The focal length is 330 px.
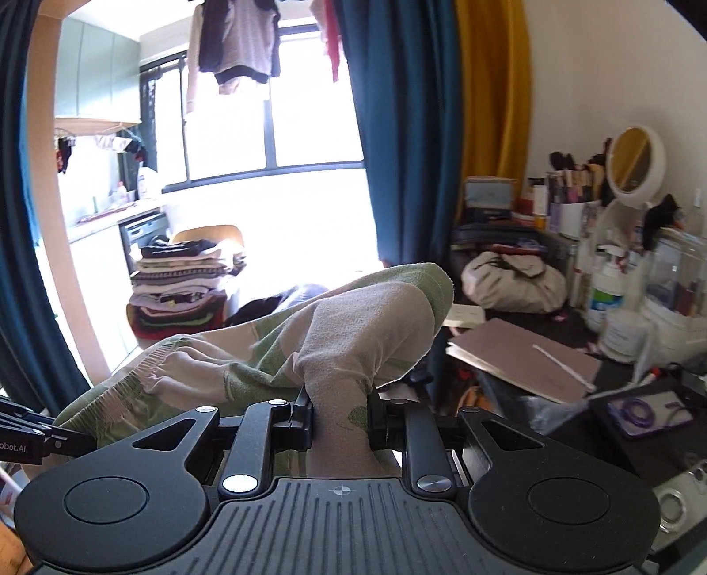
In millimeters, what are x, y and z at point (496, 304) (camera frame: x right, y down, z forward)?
(346, -7, 667)

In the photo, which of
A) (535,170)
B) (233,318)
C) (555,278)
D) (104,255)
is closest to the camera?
(555,278)

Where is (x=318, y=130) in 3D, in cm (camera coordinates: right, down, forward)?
(-15.1, -140.1, 234.7)

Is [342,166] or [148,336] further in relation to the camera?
[342,166]

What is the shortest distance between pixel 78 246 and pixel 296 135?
180.4 centimetres

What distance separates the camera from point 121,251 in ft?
6.266

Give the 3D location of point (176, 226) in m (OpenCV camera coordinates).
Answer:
(-1.403, -0.710, 2.569)

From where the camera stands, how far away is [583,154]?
2.449ft

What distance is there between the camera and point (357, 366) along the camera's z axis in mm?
117

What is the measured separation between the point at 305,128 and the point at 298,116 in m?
0.123

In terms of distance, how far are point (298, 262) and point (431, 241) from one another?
5.904 feet

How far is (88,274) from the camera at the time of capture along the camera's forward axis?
156.4 cm

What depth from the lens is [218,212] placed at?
252.4 centimetres

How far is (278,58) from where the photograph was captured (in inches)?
53.96

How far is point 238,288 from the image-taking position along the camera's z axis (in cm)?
135.4

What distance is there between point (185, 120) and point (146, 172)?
0.567 meters

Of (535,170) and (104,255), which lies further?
(104,255)

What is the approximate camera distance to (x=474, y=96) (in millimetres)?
737

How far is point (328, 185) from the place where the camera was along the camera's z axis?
95.26 inches

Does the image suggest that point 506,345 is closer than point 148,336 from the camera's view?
Yes

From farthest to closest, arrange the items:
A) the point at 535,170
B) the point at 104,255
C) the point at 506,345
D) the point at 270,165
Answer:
the point at 270,165 > the point at 104,255 > the point at 535,170 > the point at 506,345

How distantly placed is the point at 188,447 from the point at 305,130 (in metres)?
2.708

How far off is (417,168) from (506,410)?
2.431 ft
